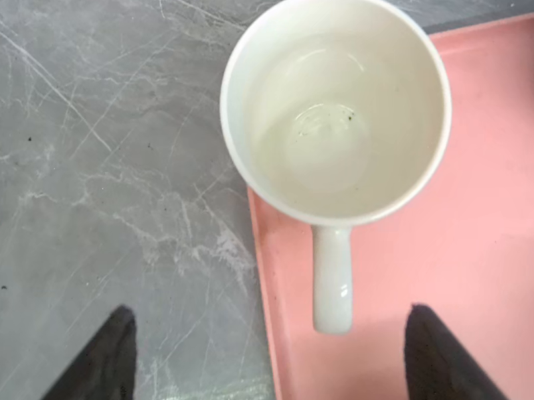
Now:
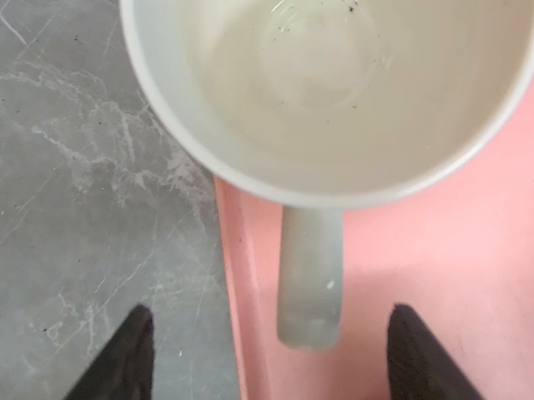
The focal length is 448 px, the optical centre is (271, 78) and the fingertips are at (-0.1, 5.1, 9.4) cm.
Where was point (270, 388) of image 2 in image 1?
out of view
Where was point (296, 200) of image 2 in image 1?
[322, 222]
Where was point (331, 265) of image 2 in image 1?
[345, 269]
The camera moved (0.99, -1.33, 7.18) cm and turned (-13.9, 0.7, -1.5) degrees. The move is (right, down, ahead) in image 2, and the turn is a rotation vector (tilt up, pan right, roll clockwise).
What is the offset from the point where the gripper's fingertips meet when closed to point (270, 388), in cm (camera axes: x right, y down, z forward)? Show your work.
In image 1: out of view, so can't triangulate
Depth by eye ≈ 17.6 cm
Right of the camera ≈ 0.0 cm
Down from the camera ≈ 11.4 cm
From the fingertips = (right, down, depth) - fingertips = (0.0, 11.4, 17.6) - (-0.1, 5.1, 9.4) = (0.1, 6.3, 8.2) cm
Would closing now pinch that exact spot? no
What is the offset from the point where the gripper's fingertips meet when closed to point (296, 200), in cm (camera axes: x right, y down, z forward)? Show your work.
In image 1: (322, 222)
Lens distortion: small, but non-square pixels can throw off triangulation
Depth by eye ≈ 8.2 cm
Right of the camera ≈ 0.5 cm
Down from the camera ≈ 2.1 cm
From the fingertips = (right, down, depth) - fingertips = (0.5, 2.1, 8.2) - (-0.1, 5.1, 9.4) = (0.6, -3.0, -1.2) cm
Would closing now pinch that exact spot? no
